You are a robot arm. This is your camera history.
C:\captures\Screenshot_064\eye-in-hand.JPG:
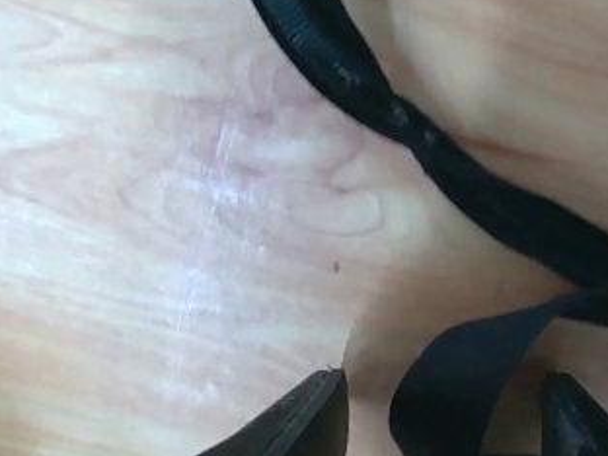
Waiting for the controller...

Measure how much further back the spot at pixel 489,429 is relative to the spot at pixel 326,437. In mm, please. 23
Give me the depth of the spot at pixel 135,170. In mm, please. 154
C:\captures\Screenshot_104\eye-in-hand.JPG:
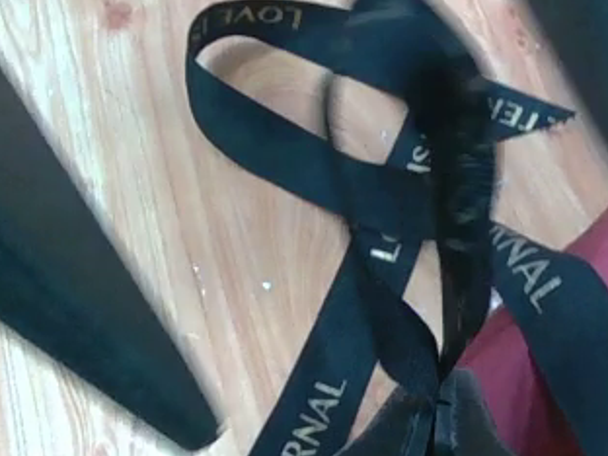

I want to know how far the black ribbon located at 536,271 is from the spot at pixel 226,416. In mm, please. 122
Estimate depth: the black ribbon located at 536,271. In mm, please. 204
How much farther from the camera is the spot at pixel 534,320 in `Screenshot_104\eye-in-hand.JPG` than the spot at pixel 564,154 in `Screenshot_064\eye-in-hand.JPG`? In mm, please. 63
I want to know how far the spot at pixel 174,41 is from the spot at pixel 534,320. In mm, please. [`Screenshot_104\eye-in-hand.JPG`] 221
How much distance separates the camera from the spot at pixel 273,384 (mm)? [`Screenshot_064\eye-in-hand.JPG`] 159
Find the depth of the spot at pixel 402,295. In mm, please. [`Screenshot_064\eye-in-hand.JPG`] 147
